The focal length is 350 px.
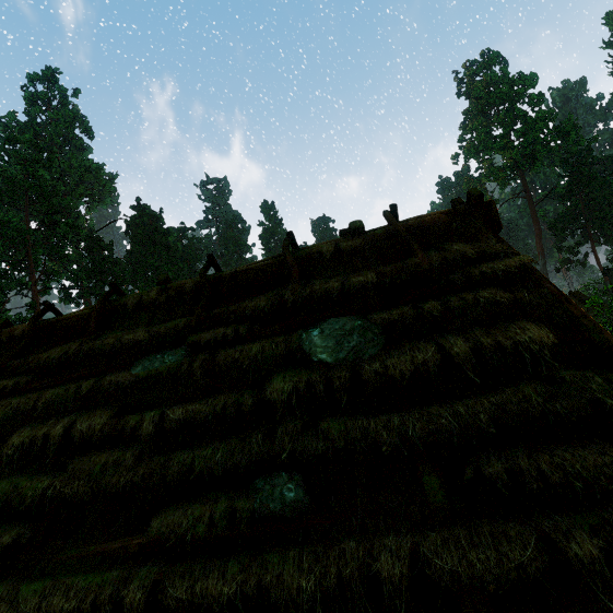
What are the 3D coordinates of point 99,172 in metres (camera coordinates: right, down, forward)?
(-31.68, -20.51, 52.91)

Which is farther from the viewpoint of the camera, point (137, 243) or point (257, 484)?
point (137, 243)

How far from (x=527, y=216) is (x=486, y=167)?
1779 centimetres

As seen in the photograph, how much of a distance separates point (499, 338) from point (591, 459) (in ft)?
4.66

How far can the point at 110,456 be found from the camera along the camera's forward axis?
3.89 meters

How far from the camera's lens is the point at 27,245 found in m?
36.3

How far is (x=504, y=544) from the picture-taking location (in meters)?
2.37

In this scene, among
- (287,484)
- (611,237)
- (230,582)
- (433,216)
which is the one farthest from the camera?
(611,237)

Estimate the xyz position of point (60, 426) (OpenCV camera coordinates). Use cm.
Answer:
(-330, 161, 449)

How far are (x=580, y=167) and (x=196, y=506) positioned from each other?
77.9m

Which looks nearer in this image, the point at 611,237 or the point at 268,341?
the point at 268,341

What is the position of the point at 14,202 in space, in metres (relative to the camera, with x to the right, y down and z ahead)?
(-33.46, -11.86, 39.06)

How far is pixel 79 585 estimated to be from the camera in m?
2.82

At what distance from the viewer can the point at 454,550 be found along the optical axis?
2406 millimetres

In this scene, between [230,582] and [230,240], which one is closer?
[230,582]

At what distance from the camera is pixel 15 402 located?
17.0 feet

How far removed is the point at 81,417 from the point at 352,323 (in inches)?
151

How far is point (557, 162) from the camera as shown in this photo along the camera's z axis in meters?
67.6

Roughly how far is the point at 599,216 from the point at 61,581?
76.1 metres

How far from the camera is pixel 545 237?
78.3m

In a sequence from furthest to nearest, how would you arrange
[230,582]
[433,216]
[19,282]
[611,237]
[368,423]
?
1. [611,237]
2. [19,282]
3. [433,216]
4. [368,423]
5. [230,582]

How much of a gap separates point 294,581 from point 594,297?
26.5m

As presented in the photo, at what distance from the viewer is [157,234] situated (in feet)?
158
